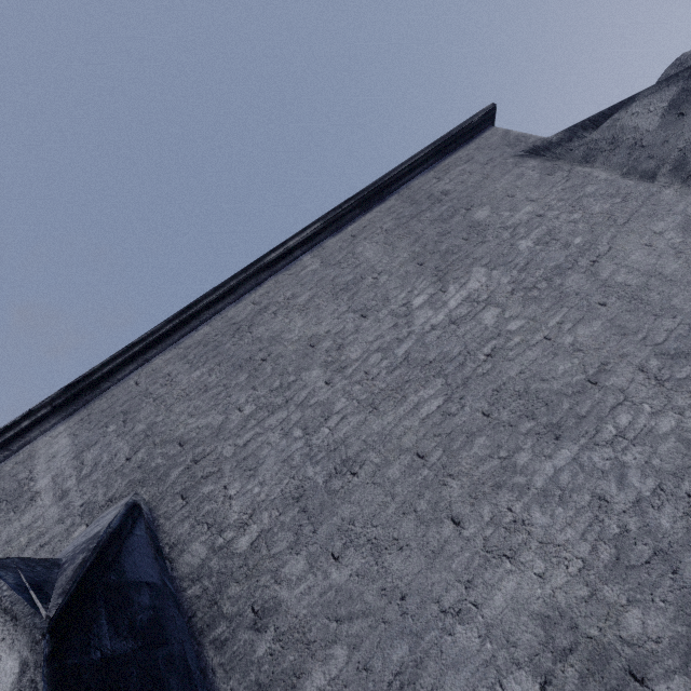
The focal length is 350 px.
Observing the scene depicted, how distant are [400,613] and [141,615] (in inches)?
64.5

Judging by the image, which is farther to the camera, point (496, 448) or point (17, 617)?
point (496, 448)

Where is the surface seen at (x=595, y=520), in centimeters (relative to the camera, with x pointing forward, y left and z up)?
(231, -167, -118)

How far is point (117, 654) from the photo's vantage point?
6.06ft

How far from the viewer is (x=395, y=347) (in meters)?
3.49

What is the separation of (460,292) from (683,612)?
283cm

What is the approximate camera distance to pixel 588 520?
2322 millimetres

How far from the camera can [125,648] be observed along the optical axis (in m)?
1.92

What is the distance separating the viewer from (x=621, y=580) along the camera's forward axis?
2.12 m

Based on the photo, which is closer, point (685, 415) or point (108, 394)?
point (685, 415)

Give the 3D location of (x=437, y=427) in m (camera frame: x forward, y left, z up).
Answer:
(2.92, -0.78, -0.69)

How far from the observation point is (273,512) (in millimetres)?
2805

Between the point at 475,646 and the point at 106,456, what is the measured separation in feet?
11.7

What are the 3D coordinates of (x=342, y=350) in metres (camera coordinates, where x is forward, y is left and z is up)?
(3.61, 0.03, -0.05)

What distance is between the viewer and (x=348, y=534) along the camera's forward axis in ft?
8.50

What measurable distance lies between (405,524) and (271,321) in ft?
8.50

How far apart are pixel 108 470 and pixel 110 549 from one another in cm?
132

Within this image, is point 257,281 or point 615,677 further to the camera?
point 257,281

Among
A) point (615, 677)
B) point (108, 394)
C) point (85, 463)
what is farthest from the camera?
point (108, 394)

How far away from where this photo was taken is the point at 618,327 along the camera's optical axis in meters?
3.09

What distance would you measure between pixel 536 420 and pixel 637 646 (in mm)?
1375

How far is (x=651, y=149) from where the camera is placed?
4.07 meters

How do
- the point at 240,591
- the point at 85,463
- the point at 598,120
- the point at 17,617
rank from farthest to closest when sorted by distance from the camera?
the point at 598,120, the point at 85,463, the point at 240,591, the point at 17,617
